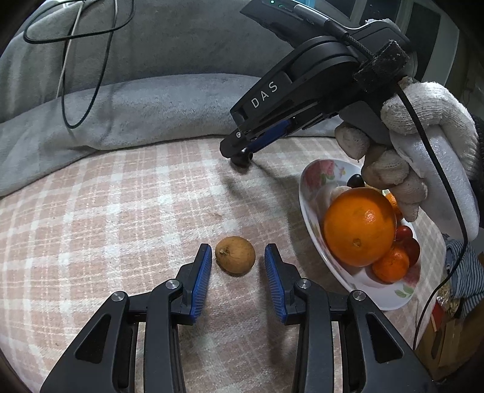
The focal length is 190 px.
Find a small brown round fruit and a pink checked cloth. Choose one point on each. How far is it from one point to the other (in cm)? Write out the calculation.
Small brown round fruit: at (234, 251), depth ~ 11.5 cm
Pink checked cloth: at (118, 220), depth ~ 12.8 cm
Offset in the image plane ~ 9.7 cm
Depth offset = 12.8 - 11.5 = 1.3 cm
Total distance = sqrt(offset in the image plane**2 + depth offset**2) = sqrt(9.7**2 + 1.3**2) = 9.8 cm
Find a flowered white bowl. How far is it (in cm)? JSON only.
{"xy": [321, 175], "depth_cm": 18.5}
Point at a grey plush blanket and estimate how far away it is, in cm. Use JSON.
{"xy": [184, 62], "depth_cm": 17.7}
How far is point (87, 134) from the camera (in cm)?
14.3
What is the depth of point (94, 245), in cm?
10.9
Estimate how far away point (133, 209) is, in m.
0.138
